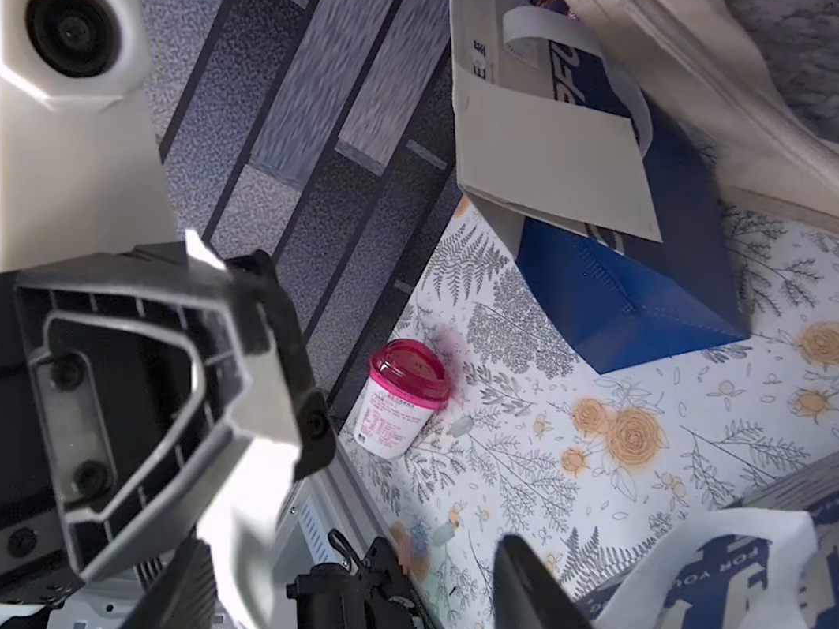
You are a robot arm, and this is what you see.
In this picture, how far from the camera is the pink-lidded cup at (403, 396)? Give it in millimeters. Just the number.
569

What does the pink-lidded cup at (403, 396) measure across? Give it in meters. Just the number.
0.081

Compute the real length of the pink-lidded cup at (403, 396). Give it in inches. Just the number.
5.1

